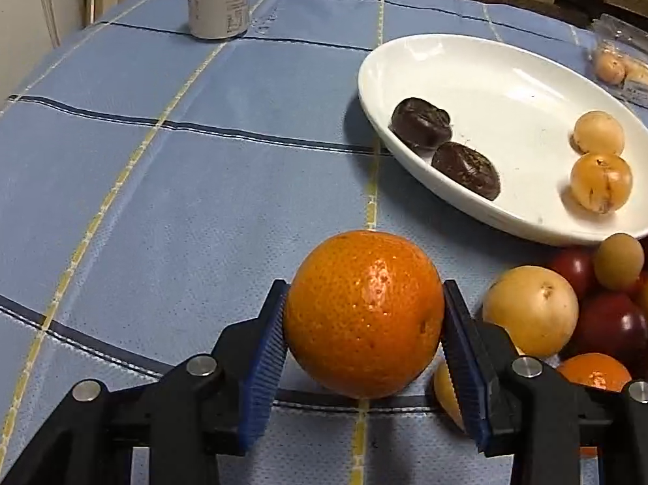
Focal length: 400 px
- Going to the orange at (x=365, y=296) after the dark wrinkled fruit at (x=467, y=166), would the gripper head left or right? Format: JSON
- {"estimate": "left"}
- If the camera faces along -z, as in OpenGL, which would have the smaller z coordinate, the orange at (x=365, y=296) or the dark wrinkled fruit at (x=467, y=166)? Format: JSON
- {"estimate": "the dark wrinkled fruit"}
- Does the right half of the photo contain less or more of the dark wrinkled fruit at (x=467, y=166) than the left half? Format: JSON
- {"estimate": "more"}
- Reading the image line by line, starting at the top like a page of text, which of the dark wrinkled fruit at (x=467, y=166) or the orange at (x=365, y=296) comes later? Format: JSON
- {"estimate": "the orange"}
